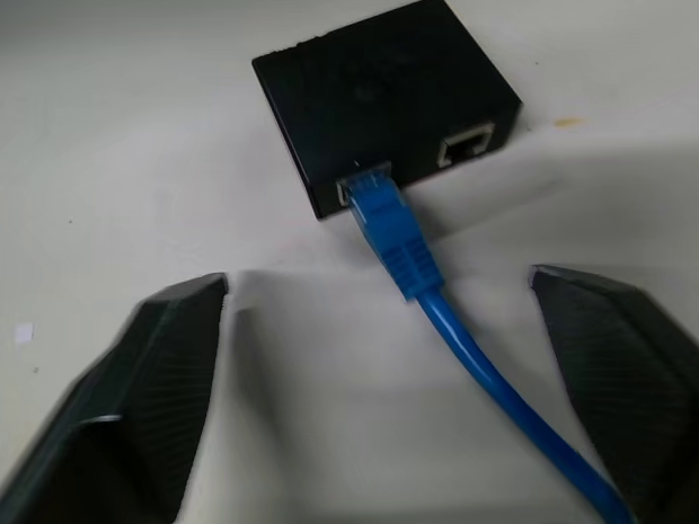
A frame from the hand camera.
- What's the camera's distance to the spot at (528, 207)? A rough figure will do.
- Depth: 4 in.
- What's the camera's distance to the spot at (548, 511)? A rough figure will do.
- Depth: 3 in.
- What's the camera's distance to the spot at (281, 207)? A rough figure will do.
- Depth: 5 in.
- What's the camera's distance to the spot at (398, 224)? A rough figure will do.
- Depth: 4 in.
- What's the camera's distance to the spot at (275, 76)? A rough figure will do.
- Depth: 4 in.
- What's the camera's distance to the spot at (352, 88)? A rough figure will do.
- Depth: 4 in.
